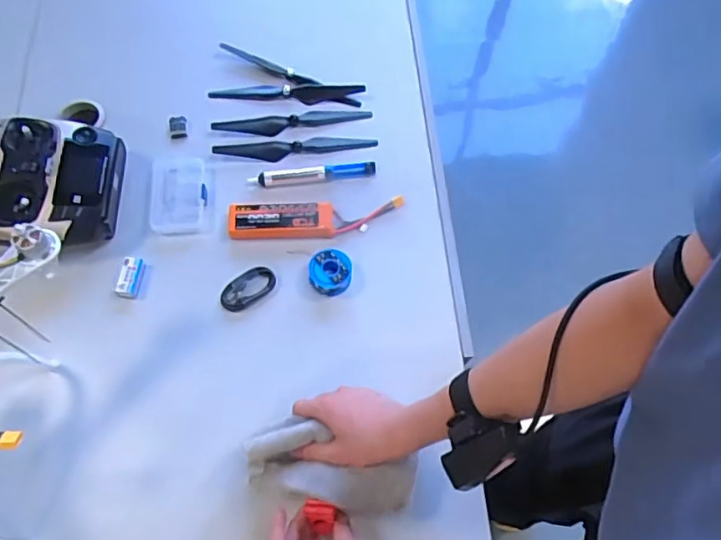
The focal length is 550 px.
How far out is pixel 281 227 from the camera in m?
0.728

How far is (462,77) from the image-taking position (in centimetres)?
183.5

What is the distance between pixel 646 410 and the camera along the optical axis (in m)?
0.384

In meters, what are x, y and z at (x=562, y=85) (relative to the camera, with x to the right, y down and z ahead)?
(0.791, -0.722, 2.152)

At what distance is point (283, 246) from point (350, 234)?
0.091 meters

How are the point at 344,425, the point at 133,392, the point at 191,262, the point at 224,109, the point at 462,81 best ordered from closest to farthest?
the point at 344,425 → the point at 133,392 → the point at 191,262 → the point at 224,109 → the point at 462,81

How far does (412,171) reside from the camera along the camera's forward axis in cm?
79.3

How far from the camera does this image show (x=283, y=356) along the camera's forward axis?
0.681 meters

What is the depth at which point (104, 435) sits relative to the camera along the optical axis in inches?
24.72

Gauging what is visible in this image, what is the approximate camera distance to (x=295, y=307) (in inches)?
27.54

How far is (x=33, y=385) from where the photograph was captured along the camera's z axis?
646 millimetres

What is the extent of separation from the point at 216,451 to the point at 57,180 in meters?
0.384

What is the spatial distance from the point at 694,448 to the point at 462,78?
1.693 m

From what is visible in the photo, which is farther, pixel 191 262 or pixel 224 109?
pixel 224 109

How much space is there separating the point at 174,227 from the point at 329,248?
20.7 centimetres

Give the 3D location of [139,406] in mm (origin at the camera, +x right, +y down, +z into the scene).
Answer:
(-259, 160, 643)

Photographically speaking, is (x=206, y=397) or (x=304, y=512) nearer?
(x=304, y=512)

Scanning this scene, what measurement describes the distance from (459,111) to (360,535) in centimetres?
162.9

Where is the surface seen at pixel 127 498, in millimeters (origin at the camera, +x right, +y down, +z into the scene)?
(-257, 253, 607)

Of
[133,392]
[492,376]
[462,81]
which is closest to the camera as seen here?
[492,376]

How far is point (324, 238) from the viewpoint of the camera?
737 mm

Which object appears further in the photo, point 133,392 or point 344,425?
point 133,392

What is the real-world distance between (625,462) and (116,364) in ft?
1.790
